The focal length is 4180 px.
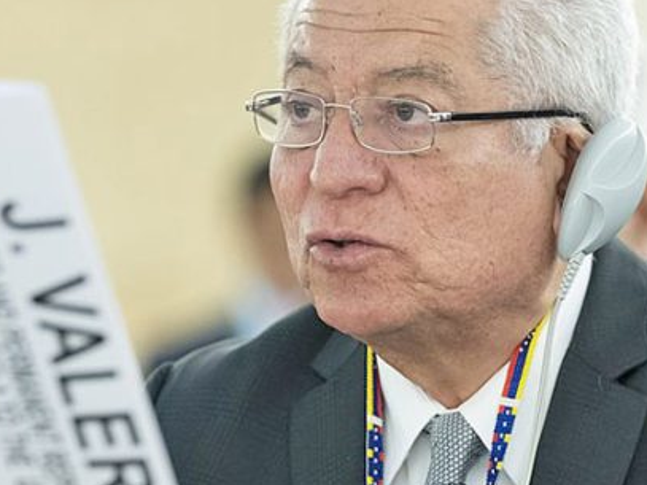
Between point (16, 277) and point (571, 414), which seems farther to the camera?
point (571, 414)

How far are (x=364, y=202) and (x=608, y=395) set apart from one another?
372 millimetres

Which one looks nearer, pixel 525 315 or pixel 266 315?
pixel 525 315

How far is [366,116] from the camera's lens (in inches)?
179

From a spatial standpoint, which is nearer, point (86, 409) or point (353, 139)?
point (86, 409)

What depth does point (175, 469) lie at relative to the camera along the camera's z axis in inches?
200

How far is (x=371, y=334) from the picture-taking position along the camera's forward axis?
463 cm

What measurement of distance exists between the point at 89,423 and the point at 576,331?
170 cm

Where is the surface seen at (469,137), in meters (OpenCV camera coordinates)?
(0.16, -0.11, 4.58)

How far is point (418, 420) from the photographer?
4.85 meters

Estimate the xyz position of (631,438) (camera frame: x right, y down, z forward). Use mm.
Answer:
(340, 216, 4605)

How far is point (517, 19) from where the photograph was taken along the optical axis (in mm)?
4560

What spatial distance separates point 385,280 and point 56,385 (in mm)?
1371

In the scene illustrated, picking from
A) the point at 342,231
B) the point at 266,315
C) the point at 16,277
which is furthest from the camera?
the point at 266,315

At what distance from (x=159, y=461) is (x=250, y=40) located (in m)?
13.7

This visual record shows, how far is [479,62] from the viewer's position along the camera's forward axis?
179 inches

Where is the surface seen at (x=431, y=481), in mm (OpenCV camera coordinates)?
(121, 266, 4669)

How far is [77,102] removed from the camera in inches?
665

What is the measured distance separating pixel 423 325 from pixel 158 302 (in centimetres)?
1194

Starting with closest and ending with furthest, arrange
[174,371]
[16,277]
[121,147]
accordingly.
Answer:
[16,277]
[174,371]
[121,147]

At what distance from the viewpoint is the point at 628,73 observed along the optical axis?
15.8 feet

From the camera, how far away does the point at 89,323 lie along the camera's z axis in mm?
3154

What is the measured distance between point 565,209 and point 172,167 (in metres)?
12.4
